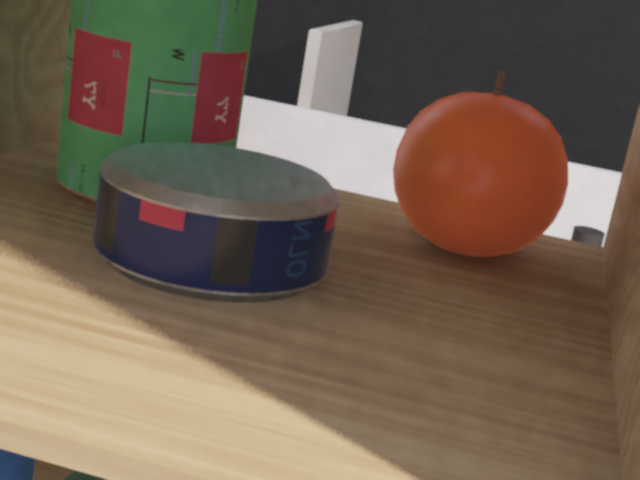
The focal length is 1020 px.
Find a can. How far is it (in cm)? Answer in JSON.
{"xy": [214, 221], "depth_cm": 32.2}
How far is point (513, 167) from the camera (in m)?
0.394
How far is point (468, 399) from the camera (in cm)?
29.3
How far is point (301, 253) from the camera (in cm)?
33.9
